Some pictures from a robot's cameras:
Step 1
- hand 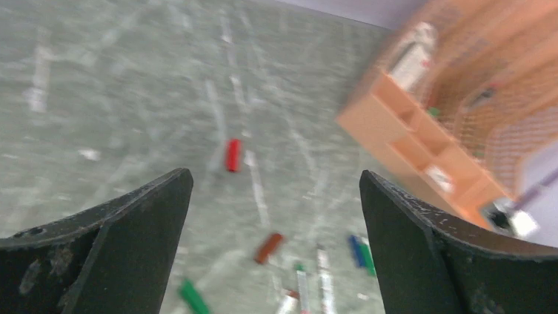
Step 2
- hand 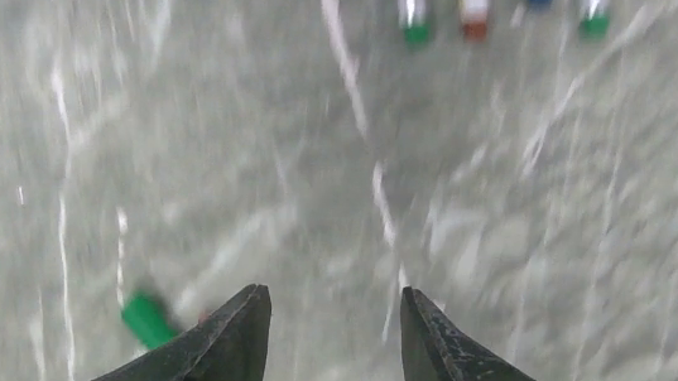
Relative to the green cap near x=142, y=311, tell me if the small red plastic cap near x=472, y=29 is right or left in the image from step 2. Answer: right
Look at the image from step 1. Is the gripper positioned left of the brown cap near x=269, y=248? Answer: no
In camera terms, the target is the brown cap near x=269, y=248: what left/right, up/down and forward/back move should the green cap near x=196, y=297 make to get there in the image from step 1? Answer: 6.9 cm right, 2.9 cm up, 5.8 cm forward
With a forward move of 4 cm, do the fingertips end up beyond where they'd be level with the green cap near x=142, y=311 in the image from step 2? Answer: yes
